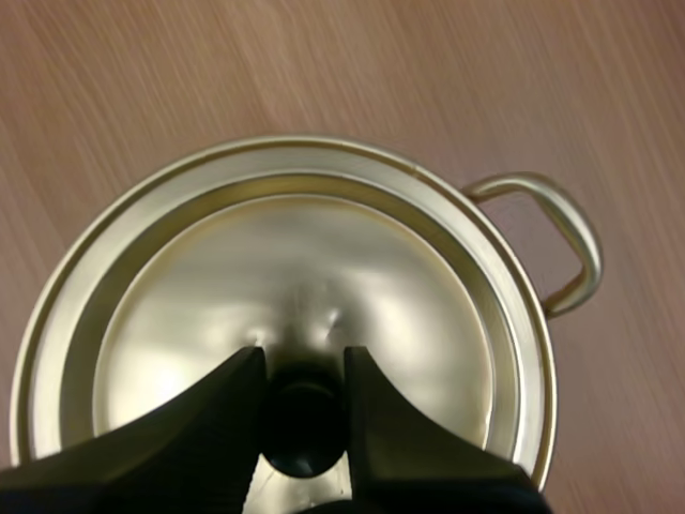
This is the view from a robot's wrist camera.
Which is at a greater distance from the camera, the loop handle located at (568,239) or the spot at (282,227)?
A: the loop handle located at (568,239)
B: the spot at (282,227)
A: the loop handle located at (568,239)
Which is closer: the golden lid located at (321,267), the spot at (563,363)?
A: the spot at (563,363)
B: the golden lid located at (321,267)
B: the golden lid located at (321,267)
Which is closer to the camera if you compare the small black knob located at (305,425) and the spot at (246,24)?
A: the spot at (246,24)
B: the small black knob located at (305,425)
B: the small black knob located at (305,425)
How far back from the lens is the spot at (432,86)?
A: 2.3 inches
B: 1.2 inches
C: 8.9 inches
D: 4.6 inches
C: 8.9 inches
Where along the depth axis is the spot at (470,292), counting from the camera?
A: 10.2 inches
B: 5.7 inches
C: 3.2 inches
B: 5.7 inches
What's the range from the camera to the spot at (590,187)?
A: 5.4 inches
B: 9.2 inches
B: 9.2 inches
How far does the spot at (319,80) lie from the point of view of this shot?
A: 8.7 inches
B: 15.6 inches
A: 8.7 inches
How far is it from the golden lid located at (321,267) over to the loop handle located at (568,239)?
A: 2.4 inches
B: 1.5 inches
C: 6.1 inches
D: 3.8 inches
C: 6.1 inches
